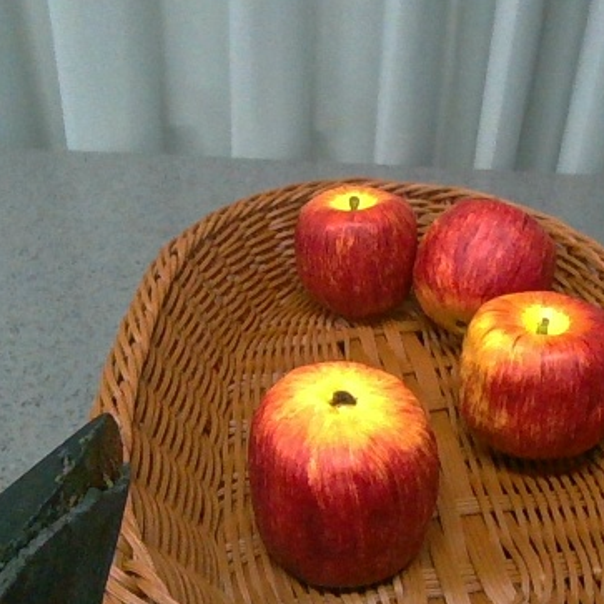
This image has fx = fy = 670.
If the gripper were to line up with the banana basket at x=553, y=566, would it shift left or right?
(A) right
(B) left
A
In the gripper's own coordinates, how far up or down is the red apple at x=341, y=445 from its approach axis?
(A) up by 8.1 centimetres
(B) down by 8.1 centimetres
B
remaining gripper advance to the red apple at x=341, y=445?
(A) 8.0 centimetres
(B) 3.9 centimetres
A
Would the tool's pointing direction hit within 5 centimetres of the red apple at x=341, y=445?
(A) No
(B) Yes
A
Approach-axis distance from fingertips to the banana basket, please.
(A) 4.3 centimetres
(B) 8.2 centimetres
B
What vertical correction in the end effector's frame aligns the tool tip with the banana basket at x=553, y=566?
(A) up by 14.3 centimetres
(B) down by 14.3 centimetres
B
